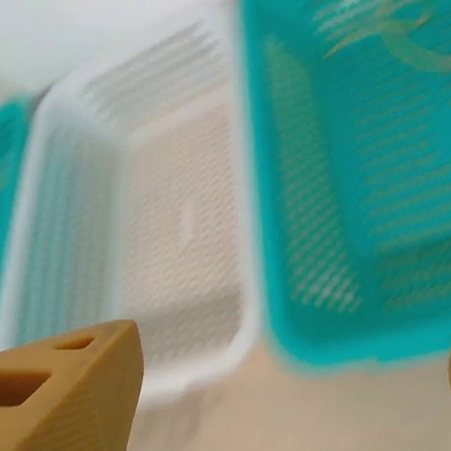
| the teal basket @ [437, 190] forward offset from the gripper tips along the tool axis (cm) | 27.3 |
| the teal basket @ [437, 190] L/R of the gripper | right |
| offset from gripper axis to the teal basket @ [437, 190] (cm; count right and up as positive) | (11.2, -12.1) |
